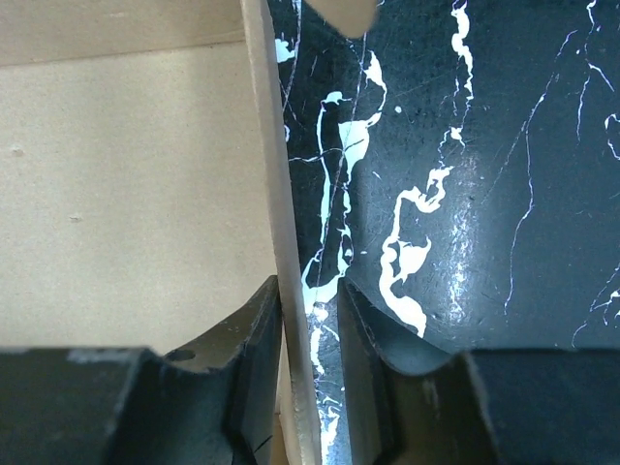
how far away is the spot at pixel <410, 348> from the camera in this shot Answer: Somewhere near 8.0 centimeters.
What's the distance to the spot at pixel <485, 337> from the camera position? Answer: The depth is 19.4 centimeters.
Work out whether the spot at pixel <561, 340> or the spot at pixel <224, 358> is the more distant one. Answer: That's the spot at pixel <561, 340>.
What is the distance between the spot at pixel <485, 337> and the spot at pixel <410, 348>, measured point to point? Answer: Around 13.6 centimeters, point to point.
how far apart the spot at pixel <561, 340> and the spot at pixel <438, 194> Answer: Roughly 10.5 centimeters in a straight line.
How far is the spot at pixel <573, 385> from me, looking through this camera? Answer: Close to 3.2 centimeters.
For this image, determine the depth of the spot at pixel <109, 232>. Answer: Roughly 17.0 centimeters.
